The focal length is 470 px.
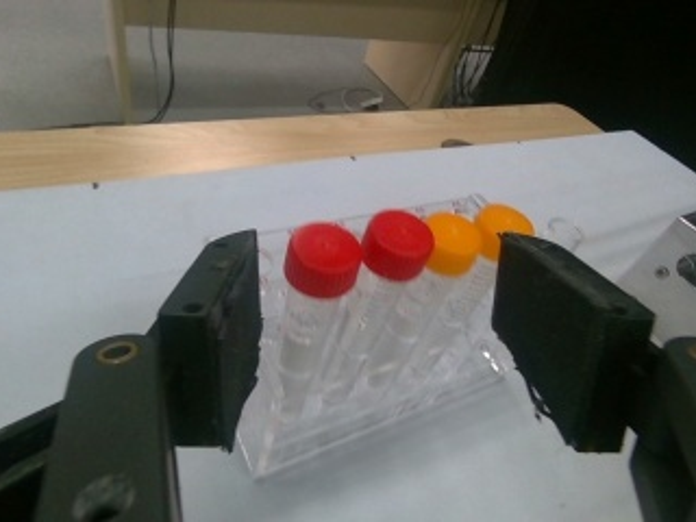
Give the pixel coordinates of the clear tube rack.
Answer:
[381, 418]

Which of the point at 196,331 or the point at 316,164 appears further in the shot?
the point at 316,164

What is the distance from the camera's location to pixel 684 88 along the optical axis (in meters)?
1.037

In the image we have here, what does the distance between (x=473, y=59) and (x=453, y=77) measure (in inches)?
7.63

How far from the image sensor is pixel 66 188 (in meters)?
0.299

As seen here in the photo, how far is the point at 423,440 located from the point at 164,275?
0.168 metres

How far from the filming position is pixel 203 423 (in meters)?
0.076

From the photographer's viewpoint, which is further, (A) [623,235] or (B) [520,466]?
(A) [623,235]

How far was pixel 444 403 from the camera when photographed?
0.253 metres

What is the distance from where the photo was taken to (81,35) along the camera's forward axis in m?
1.909

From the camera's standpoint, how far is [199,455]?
20.5 cm

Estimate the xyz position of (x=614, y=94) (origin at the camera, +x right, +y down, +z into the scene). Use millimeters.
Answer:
(656, -411, 1182)

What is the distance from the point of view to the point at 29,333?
0.224m

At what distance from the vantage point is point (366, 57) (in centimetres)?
236.8

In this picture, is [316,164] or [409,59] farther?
[409,59]

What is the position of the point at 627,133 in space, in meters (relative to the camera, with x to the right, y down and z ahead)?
(0.335, -0.153, 0.576)

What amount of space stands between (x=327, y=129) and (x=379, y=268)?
0.356 meters

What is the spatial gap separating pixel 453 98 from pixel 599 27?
762mm
